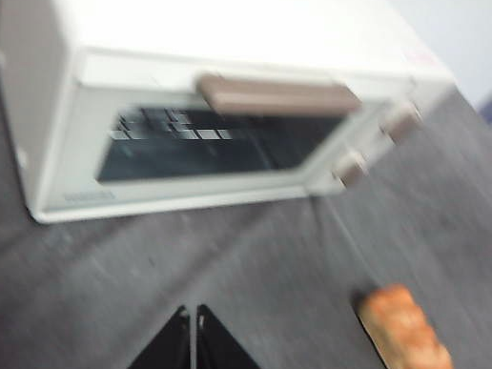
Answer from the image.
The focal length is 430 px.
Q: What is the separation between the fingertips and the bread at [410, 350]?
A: ~36.4 centimeters.
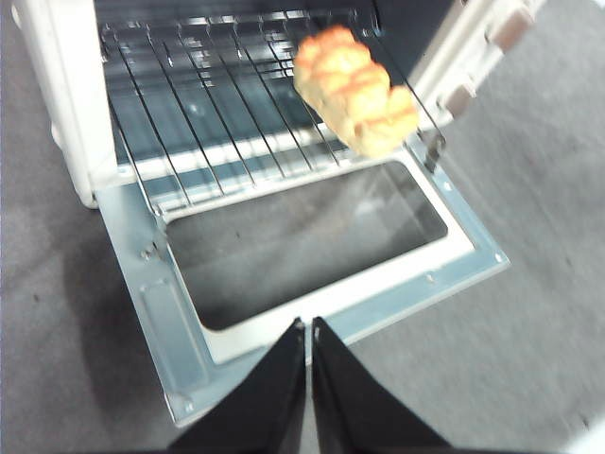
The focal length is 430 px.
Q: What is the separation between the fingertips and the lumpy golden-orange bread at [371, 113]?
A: ~20.7 centimeters.
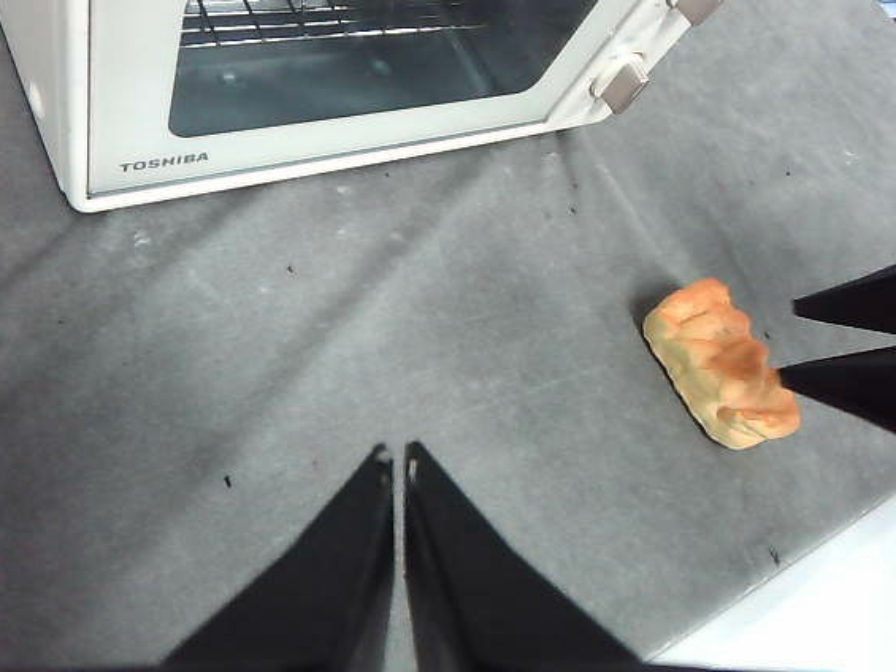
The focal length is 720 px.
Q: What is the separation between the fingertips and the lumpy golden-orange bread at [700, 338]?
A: ~35.9 centimeters.
